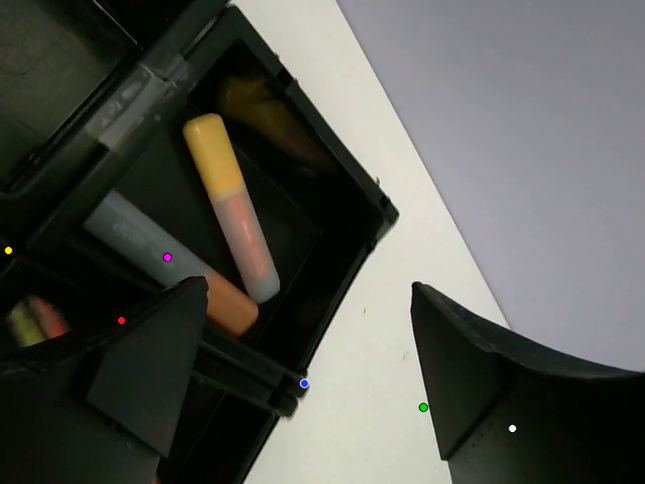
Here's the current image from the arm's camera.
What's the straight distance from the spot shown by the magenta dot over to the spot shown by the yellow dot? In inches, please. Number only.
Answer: 3.2
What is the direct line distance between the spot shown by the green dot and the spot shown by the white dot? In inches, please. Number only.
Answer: 15.3
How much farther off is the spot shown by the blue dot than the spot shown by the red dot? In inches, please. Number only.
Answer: 4.1
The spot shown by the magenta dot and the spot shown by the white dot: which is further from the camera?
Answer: spot shown by the magenta dot
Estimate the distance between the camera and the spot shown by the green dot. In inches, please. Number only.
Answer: 16.7
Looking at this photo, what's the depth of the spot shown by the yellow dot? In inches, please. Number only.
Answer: 4.7
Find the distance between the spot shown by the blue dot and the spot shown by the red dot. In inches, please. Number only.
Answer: 4.9
